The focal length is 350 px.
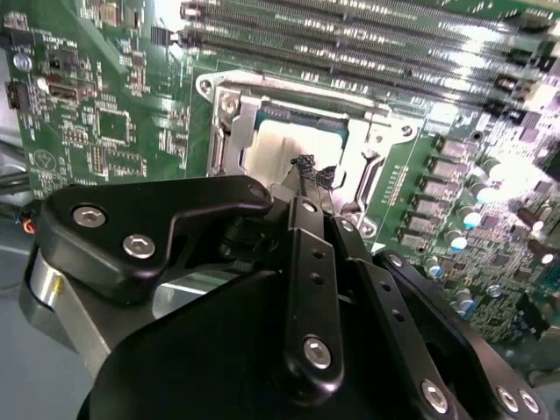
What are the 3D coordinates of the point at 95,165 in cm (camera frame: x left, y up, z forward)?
(9.9, 2.4, 18.5)

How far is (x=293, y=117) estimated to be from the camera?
15.6 cm

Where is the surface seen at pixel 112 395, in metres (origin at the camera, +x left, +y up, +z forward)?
(0.024, -0.027, 0.050)

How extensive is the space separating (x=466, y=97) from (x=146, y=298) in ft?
0.485

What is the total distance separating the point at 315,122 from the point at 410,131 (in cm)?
4.4

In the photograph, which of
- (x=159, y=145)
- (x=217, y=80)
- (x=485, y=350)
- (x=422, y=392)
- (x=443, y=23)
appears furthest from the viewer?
(x=159, y=145)

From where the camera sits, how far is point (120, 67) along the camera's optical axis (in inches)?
6.23

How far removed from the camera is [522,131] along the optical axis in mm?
155

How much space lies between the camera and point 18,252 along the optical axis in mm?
210

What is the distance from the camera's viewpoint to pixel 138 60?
15.5cm

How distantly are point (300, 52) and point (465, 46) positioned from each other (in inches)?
2.62

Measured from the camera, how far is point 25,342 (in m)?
0.165

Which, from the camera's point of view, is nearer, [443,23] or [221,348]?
[221,348]

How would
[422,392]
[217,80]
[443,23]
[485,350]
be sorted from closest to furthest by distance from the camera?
[422,392] < [485,350] < [443,23] < [217,80]

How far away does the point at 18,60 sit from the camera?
0.159m

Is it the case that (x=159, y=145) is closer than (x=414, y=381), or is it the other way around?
(x=414, y=381)

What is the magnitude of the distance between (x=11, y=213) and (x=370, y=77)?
0.235 m

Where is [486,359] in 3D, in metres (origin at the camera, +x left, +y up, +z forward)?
(-0.051, -0.037, 0.086)

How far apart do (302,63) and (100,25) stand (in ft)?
0.296

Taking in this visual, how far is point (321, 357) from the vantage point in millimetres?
62

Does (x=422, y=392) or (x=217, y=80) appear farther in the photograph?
(x=217, y=80)

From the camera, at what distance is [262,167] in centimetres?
16.8
